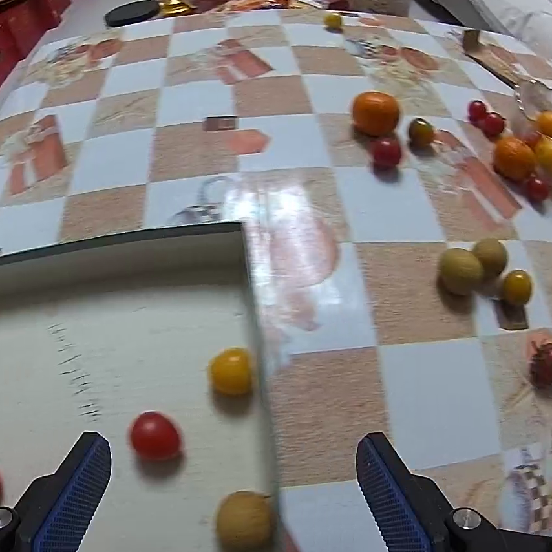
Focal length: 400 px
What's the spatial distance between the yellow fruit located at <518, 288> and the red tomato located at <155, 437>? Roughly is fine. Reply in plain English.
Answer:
The distance separating the yellow fruit located at <518, 288> and the red tomato located at <155, 437> is roughly 21 cm.
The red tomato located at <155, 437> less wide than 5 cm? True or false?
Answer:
true
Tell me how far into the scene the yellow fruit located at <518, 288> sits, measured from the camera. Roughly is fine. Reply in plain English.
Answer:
The yellow fruit located at <518, 288> is at a depth of 19 cm.
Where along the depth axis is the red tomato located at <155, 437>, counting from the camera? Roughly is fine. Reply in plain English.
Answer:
The red tomato located at <155, 437> sits 17 cm from the camera.
